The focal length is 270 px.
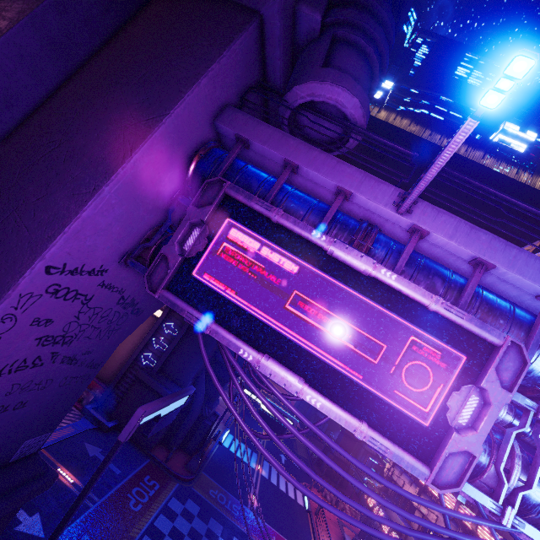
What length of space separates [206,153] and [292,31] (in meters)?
4.28

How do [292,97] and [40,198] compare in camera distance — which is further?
[292,97]

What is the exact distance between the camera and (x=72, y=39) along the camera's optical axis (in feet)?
19.7

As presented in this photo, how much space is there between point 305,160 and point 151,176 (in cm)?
374

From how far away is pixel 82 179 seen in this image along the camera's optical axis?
552cm

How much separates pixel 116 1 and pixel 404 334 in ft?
32.5

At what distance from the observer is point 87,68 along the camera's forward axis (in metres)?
6.39

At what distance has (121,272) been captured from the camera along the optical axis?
7273 millimetres

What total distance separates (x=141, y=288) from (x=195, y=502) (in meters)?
17.5

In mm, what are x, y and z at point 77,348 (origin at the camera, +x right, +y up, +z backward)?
(-5224, -2115, -7316)

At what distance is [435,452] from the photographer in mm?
5012

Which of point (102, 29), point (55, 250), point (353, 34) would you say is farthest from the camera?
point (353, 34)

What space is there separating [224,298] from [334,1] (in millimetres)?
8993

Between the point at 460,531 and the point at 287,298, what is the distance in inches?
817

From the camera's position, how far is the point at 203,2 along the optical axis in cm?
689

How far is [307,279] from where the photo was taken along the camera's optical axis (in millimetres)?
5746

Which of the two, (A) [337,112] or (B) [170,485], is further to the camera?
(B) [170,485]

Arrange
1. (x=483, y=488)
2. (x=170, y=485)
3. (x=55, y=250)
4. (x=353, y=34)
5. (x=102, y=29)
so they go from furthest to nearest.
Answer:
(x=170, y=485) > (x=353, y=34) > (x=102, y=29) > (x=483, y=488) > (x=55, y=250)

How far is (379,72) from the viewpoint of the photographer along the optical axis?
7.96m

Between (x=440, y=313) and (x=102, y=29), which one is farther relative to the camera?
(x=102, y=29)

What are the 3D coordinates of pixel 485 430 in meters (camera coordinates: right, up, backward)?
(3.84, -2.86, -4.81)

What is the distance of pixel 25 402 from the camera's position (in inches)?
264

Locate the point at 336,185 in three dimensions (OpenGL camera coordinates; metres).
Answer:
(1.62, 2.08, -6.62)
